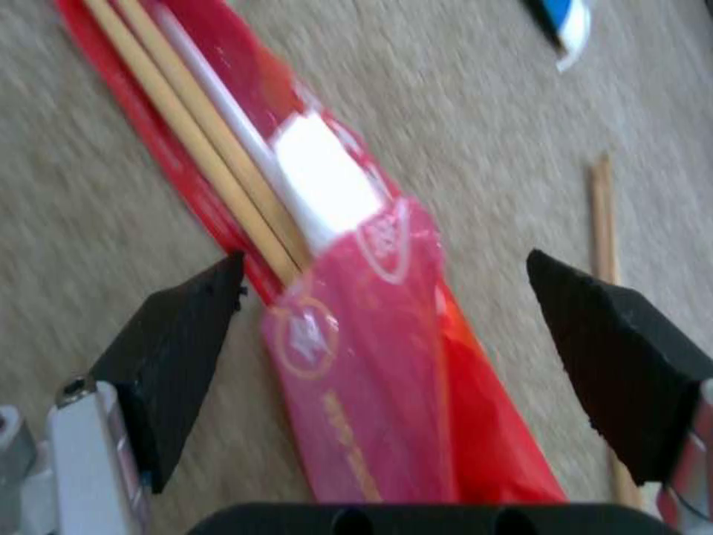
> What's the straight distance from point (709, 316) over to point (667, 77), in centimetres?
about 26.0cm
> Range to point (645, 83), in centimetres?
about 38.6cm
> Which is nearer to us in this shot, point (616, 390) or point (709, 316)?
point (616, 390)
> I need to know which is nearer the camera, point (646, 346) or point (667, 77).
point (646, 346)
> How far does point (620, 87) lie from the point of view of this shot, in centimetres?
about 33.7cm
